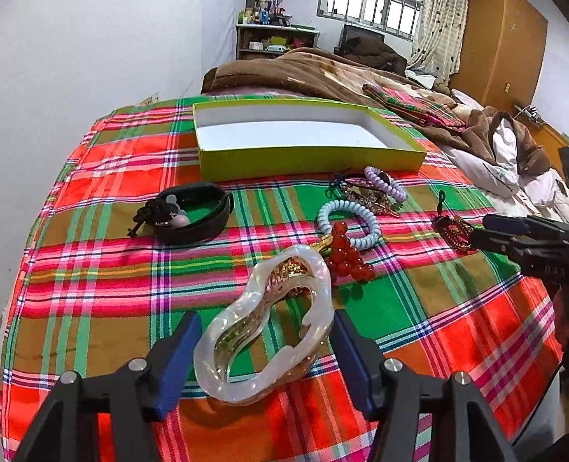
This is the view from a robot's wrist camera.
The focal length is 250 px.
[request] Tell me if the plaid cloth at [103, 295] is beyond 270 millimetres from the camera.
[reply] no
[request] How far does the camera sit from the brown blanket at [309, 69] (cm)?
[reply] Around 66.5 centimetres.
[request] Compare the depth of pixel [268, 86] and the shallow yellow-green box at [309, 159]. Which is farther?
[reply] Pixel [268, 86], I'd say.
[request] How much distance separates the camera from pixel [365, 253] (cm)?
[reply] 19.2 centimetres or so.
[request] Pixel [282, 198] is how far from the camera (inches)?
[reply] It's about 8.7 inches away.
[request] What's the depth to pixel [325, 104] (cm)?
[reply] 35.7 centimetres from the camera.
